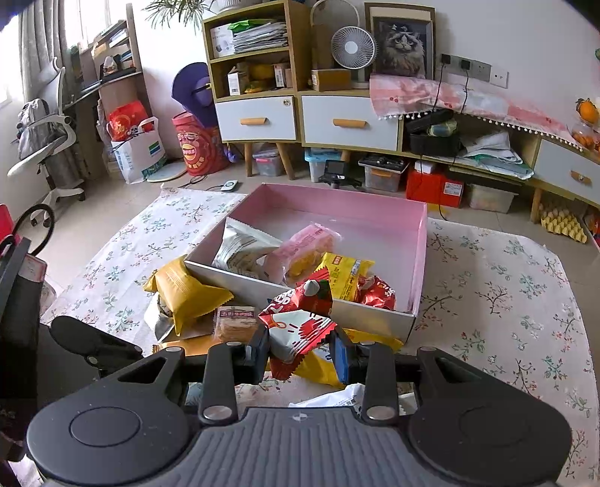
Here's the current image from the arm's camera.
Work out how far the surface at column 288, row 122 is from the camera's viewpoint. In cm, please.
about 97.6 centimeters
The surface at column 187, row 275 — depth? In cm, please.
about 28.0 centimeters
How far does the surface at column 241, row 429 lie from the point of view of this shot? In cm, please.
about 5.0 centimeters
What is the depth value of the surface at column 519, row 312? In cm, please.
about 25.0 centimeters
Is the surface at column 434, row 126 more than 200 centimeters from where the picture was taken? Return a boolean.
false
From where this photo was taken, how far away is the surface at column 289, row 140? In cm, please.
about 103.9 centimeters
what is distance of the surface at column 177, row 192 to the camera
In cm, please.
about 52.8 centimeters
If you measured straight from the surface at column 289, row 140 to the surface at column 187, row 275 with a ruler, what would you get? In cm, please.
about 91.7 centimeters
